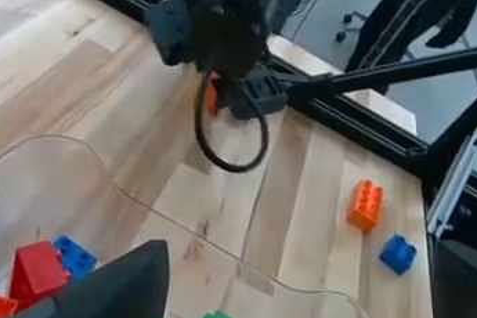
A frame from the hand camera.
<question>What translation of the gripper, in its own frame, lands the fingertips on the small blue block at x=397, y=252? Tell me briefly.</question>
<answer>You'd move 13.7 centimetres right, 18.4 centimetres down and 34.6 centimetres forward.</answer>
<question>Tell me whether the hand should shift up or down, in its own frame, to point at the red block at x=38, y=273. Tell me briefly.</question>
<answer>It's down in the gripper's frame.</answer>
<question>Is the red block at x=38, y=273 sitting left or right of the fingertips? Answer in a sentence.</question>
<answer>The lateral correction needed for the red block at x=38, y=273 is to the left.</answer>
